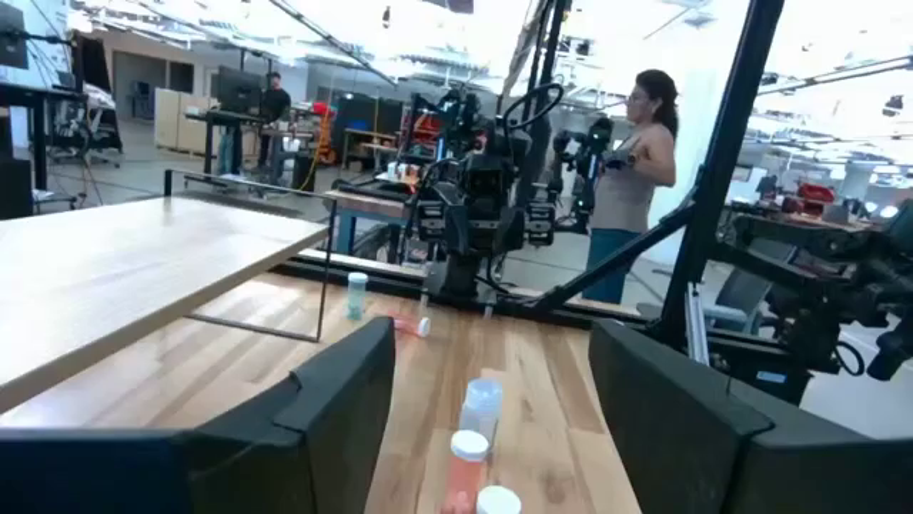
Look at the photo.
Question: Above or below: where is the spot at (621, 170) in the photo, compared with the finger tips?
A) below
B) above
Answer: B)

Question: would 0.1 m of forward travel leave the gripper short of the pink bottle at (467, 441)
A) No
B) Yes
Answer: B)

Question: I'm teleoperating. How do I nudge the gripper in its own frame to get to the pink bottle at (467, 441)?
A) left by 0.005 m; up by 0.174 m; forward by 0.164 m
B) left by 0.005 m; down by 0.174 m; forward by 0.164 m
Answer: B)

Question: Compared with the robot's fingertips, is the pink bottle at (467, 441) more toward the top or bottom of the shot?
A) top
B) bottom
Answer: B)

